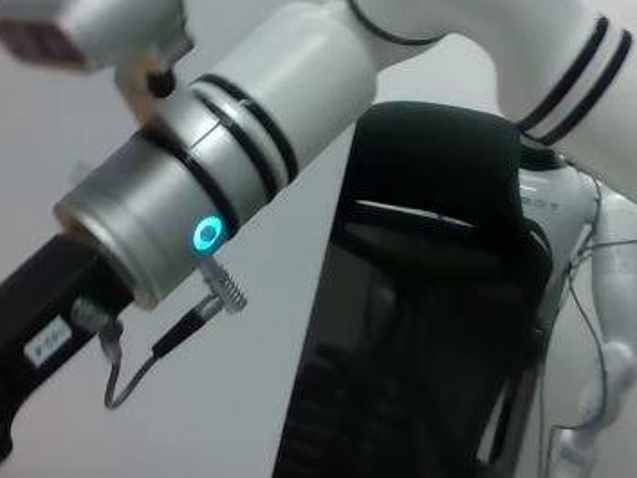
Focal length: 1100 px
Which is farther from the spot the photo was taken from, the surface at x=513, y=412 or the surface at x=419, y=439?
The surface at x=513, y=412, it's more distant.
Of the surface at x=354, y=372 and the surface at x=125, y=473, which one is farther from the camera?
The surface at x=354, y=372 lies farther out.
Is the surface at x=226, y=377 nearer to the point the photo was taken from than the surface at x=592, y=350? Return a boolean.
true
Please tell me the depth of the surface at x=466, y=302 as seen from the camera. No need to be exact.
Somewhere near 1.9m.
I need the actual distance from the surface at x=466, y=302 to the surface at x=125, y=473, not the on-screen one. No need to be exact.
roughly 1.1m
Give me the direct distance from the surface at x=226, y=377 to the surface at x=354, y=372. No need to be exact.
Close to 1.0m.
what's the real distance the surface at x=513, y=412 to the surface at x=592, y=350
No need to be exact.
0.2m
